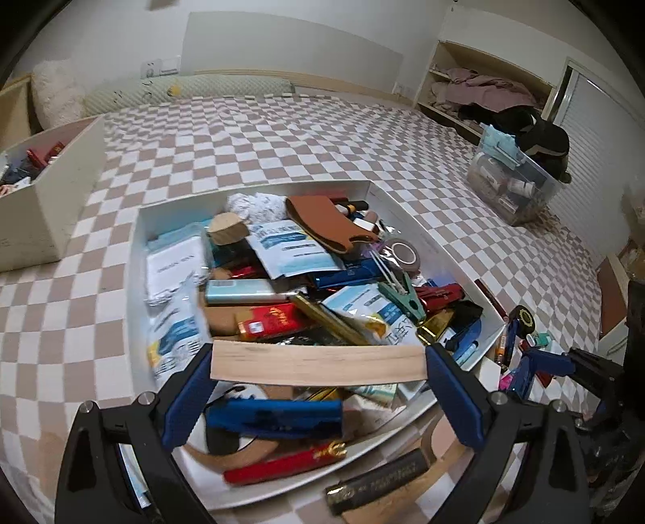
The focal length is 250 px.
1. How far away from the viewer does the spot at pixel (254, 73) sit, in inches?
Approx. 31.4 inches
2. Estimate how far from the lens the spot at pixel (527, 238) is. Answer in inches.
Approx. 19.5 inches
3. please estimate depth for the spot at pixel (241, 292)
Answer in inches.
Approx. 7.2 inches
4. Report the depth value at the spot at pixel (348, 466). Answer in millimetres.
Approx. 141 millimetres
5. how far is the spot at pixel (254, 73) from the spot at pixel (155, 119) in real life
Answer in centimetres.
Approx. 56.2 centimetres
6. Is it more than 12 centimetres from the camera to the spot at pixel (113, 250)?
Yes
